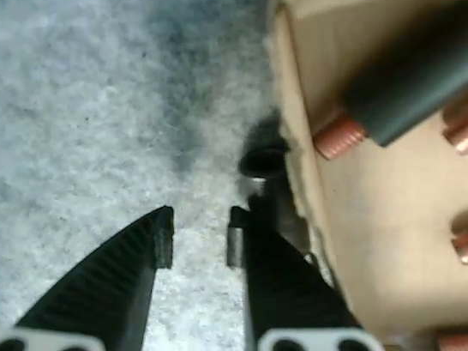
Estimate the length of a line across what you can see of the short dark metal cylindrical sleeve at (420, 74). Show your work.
Actual size ≈ 2.0 cm
Edge pixels: (397, 44), (443, 104)
Size in pixels = √((443 − 397)² + (104 − 44)²) = 76 px
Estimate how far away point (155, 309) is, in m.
0.163
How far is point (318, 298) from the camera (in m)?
0.087
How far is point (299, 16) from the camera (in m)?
0.100
